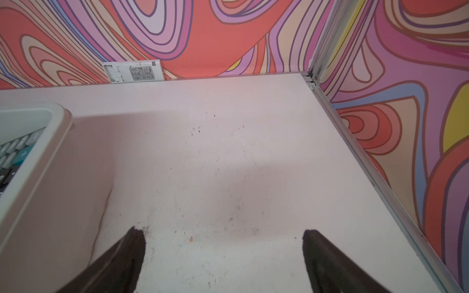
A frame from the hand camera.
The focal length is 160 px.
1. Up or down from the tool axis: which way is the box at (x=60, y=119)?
Up.
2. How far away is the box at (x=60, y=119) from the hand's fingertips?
~20.3 cm.
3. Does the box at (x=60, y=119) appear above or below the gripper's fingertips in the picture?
Above.
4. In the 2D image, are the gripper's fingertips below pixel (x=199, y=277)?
No.
